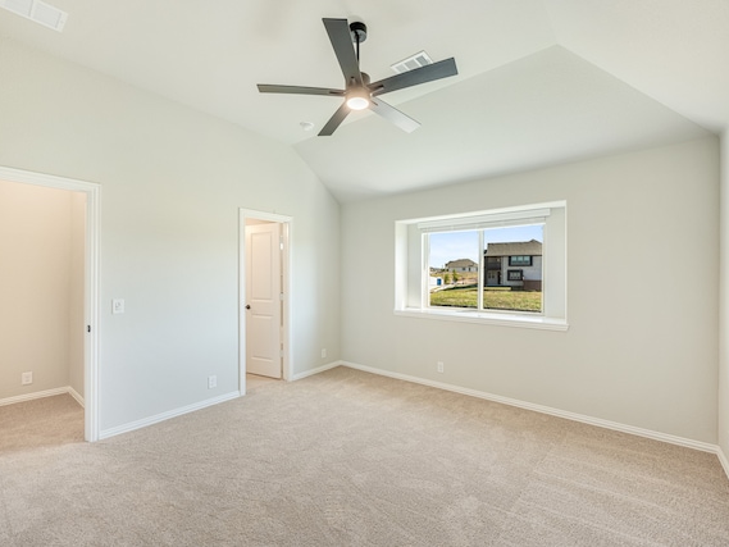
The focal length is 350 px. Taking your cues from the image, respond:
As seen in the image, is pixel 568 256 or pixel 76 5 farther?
pixel 568 256

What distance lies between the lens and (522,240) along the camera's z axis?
4.18m

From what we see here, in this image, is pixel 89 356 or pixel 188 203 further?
pixel 188 203

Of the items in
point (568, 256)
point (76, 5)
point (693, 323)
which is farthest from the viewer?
point (568, 256)

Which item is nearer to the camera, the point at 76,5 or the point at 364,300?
the point at 76,5

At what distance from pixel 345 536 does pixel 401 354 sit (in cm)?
294

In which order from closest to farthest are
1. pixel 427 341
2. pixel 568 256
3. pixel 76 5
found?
pixel 76 5 < pixel 568 256 < pixel 427 341

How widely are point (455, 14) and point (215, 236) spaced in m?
2.97

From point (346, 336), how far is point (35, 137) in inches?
159

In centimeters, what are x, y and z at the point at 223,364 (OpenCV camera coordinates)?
(-158, 102, 389)

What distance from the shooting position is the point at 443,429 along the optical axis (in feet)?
10.5

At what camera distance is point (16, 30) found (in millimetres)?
2414

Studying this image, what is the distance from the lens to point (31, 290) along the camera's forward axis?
157 inches

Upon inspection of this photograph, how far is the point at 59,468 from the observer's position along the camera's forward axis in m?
2.51

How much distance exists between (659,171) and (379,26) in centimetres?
262

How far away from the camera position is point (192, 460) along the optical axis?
8.69ft

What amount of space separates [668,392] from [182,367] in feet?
14.5

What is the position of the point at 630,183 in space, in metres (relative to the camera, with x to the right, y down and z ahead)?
(2.36, -0.80, 3.13)

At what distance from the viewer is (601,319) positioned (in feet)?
10.7

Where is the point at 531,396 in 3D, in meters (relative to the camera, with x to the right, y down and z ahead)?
(1.74, 1.29, 3.69)

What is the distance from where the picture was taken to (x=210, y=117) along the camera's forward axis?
145 inches

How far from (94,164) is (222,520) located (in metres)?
2.91

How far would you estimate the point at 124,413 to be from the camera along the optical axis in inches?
122
